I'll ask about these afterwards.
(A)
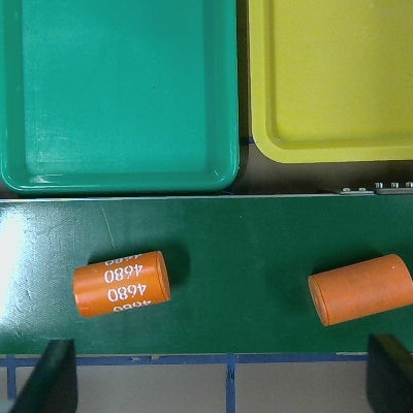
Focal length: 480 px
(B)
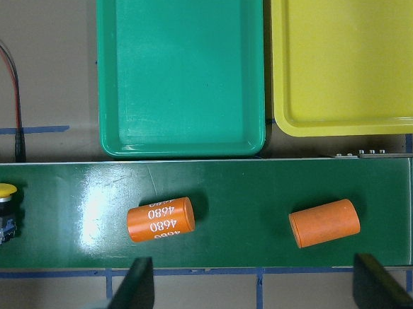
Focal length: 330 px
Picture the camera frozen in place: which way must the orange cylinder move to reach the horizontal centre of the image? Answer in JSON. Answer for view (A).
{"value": "left"}

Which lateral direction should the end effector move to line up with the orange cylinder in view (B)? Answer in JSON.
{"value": "right"}

